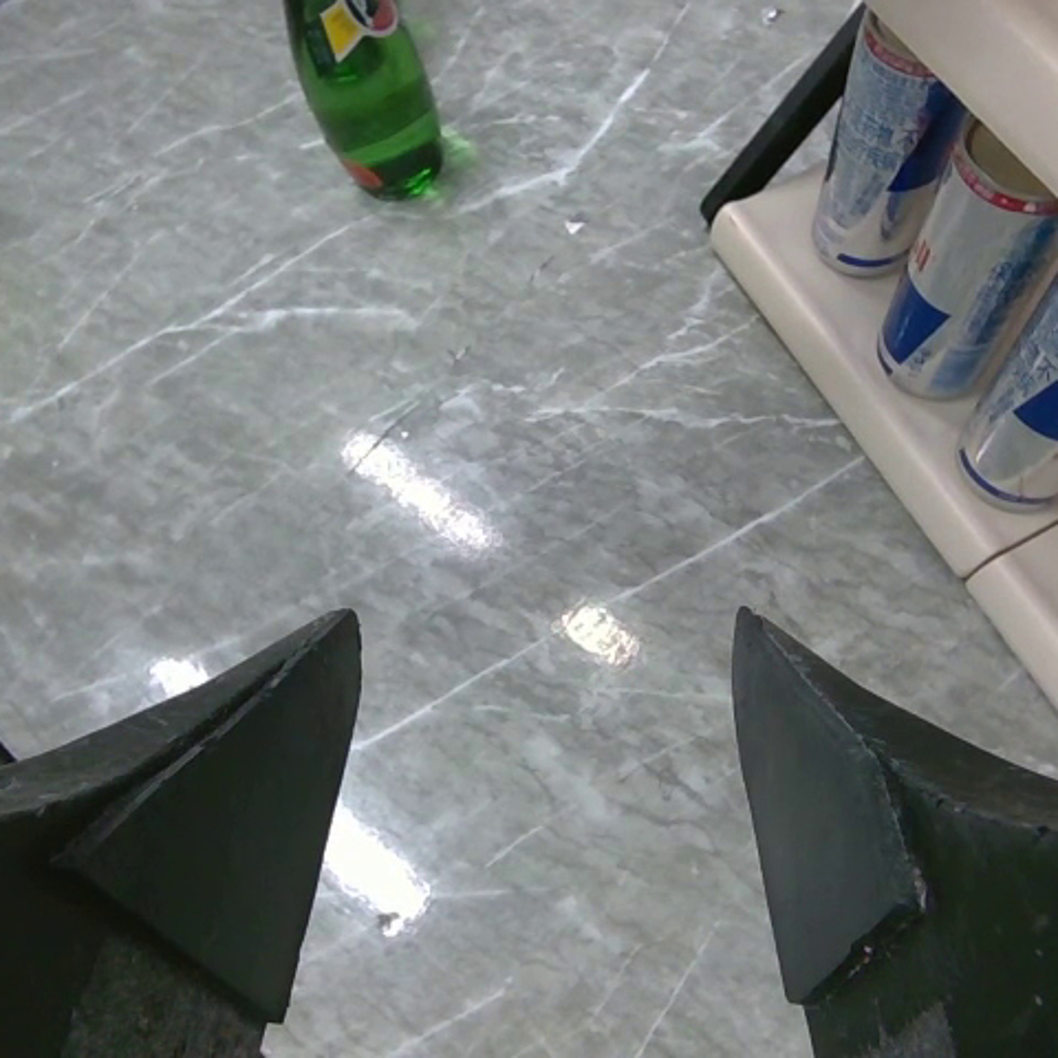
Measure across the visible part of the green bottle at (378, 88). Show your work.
Real size: about 6.4 cm
Opposite edges: (313, 110), (424, 73)
Apparent size = sqrt((424 - 313)^2 + (110 - 73)^2) = 117 px
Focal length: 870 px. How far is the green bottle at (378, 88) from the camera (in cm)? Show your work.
Distance from the camera = focal length * real size / apparent size = 870 * 6.4 / 117 = 47.6 cm
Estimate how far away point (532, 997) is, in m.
0.367
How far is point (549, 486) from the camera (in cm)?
45.1
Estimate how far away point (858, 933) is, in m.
0.080
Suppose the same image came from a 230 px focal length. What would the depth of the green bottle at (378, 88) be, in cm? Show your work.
Distance from the camera = focal length * real size / apparent size = 230 * 6.4 / 117 = 12.6 cm
